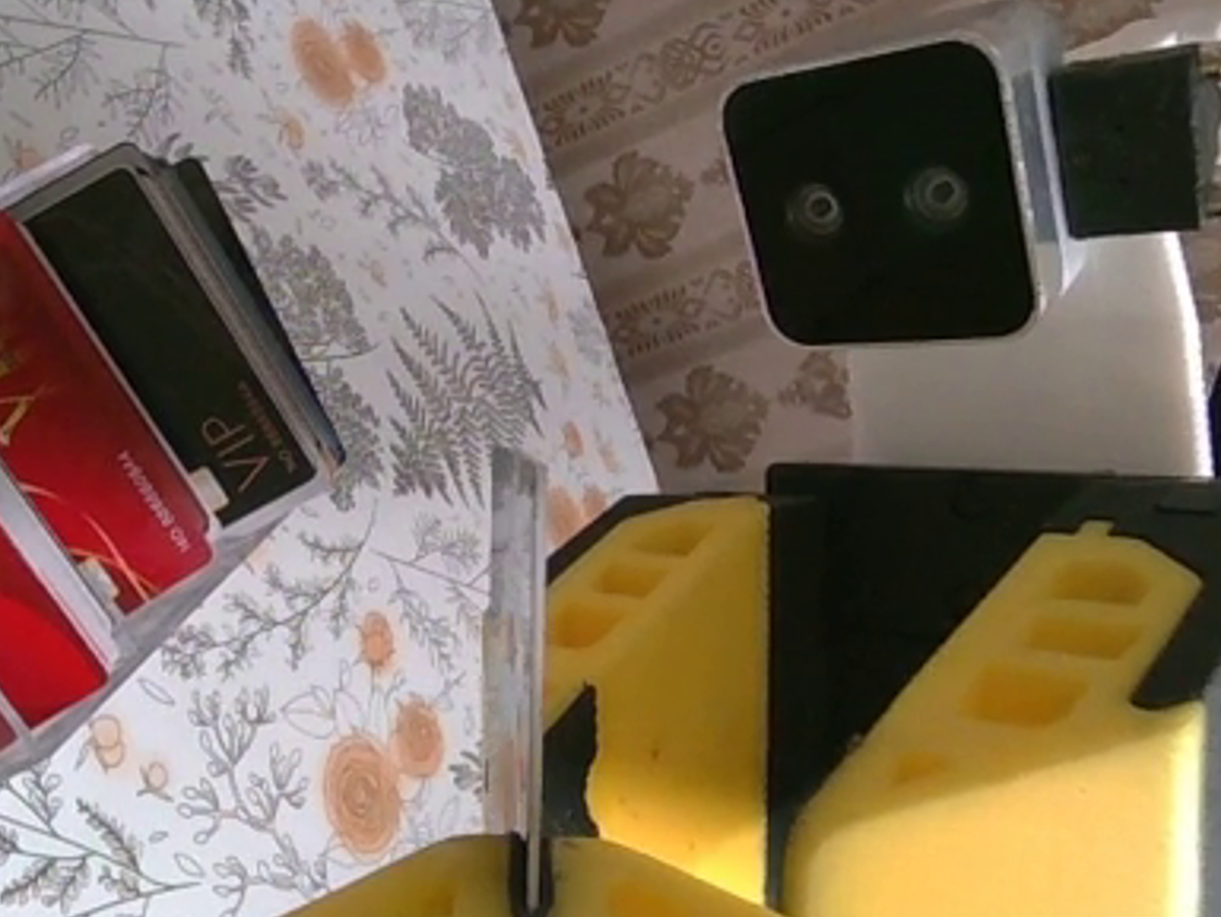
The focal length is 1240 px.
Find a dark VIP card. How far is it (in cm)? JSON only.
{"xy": [106, 242], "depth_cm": 27.8}
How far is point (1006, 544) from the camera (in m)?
0.167
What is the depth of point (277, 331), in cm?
30.8
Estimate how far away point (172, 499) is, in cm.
28.4
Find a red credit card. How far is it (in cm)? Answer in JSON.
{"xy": [23, 366], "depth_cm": 26.5}
